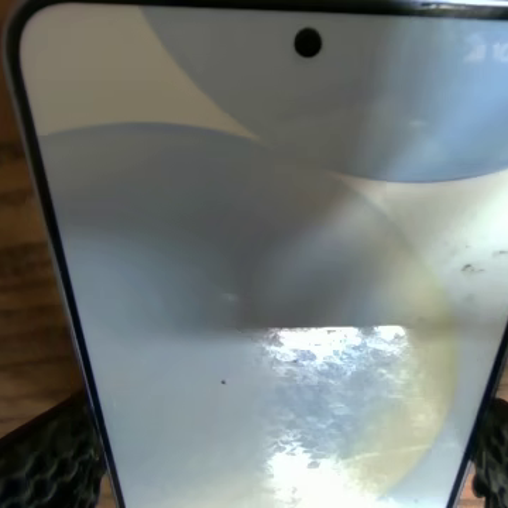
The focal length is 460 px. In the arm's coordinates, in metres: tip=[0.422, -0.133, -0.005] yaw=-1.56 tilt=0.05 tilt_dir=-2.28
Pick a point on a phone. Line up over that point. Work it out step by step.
Phone: pixel (297, 242)
Where the gripper would land: (293, 417)
Gap right in the picture ≈ 0.000 m
Gap up in the picture ≈ 0.043 m
Picture right, in the arm's axes = (cos(yaw), sin(yaw)) = (cos(-1.56), sin(-1.56)) = (0.011, -1.000)
Picture up, in the arm's axes = (-sin(yaw), cos(yaw)) = (1.000, 0.011)
Move = gap right · picture right + gap up · picture up = 0.000 · (0.011, -1.000) + 0.043 · (1.000, 0.011) = (0.043, 0.000) m
Target = tip + move = (0.422, -0.133) + (0.043, 0.000) = (0.465, -0.133) m
Length of the move = √(0.043² + 0.000²) = 0.043 m
Lined up to begin with (within 0.02 m)? 0.043 ≥ 0.02, so no
